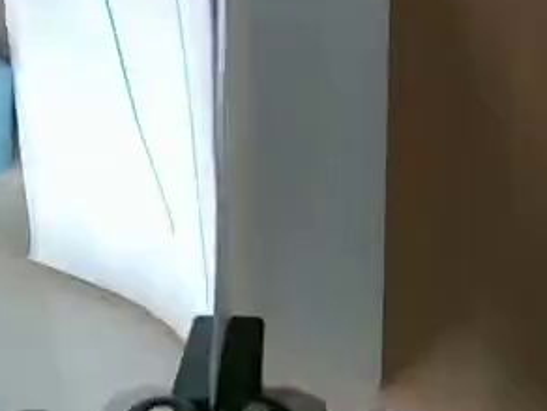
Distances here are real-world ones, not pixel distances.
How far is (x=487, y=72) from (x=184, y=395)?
14.9cm

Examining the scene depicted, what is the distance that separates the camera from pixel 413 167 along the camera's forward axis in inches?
9.91

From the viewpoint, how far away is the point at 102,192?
34.7cm

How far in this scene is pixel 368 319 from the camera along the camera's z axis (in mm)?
269

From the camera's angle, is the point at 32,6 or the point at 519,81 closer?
the point at 519,81

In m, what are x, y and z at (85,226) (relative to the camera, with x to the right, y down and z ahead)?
(-0.094, 0.009, 0.364)

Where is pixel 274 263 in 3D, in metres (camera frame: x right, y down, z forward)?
(0.000, 0.015, 0.196)

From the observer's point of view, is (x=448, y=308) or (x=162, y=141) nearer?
(x=448, y=308)

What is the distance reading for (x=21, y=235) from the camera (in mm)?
404

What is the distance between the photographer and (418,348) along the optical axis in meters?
0.279

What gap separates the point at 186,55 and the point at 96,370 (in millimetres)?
143

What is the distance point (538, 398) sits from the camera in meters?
0.258

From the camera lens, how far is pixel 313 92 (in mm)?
197

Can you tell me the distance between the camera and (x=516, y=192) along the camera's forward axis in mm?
234

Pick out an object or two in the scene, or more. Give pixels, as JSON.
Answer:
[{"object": "clear plastic bin", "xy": [304, 34]}]

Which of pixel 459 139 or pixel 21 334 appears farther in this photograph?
pixel 21 334

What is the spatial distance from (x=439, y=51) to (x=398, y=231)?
0.224 ft

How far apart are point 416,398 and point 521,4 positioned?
0.155 m
